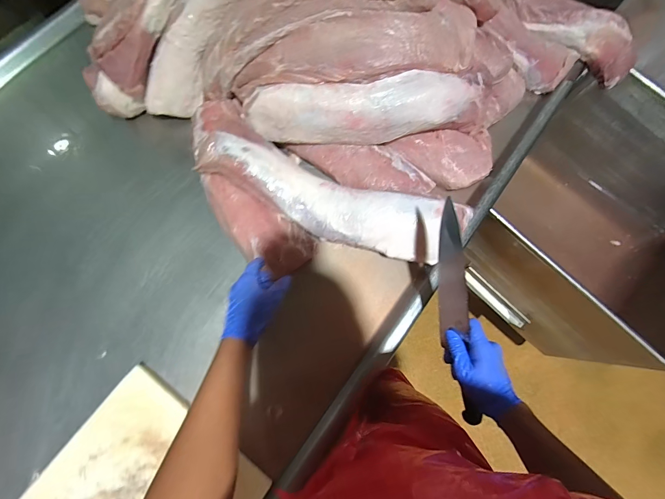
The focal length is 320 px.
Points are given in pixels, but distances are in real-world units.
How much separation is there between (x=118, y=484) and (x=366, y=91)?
0.778 metres

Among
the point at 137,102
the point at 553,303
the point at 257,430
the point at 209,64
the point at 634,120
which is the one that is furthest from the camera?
the point at 634,120

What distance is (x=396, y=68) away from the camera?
58.5 cm

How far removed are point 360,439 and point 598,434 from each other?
150.5 centimetres

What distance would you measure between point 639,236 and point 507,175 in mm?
1033

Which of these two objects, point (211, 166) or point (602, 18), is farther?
point (602, 18)

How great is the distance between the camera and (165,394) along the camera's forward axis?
54.8 centimetres

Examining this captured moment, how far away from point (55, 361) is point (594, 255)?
170.1cm

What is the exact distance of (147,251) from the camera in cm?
65.5

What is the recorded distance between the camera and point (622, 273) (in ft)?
3.907

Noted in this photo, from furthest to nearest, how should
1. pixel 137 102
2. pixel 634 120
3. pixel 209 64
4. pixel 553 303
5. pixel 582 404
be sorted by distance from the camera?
pixel 582 404 → pixel 634 120 → pixel 553 303 → pixel 137 102 → pixel 209 64

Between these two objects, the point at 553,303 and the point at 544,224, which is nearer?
the point at 553,303

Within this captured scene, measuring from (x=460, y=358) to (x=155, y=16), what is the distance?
2.661 feet

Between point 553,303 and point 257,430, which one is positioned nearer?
point 257,430

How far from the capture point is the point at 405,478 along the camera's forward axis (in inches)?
10.66

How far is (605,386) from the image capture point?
1.353 meters

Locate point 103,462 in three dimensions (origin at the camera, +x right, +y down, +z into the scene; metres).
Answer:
(-0.370, 0.345, 0.522)

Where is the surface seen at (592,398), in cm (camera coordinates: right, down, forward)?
(108.8, 62.4, 134.7)

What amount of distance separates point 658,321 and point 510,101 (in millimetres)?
1057

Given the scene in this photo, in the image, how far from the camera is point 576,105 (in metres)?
1.097

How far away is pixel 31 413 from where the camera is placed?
56.1 centimetres

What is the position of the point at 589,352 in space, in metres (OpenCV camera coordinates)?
(0.784, 0.314, 0.984)

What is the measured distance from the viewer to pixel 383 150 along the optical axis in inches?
26.34
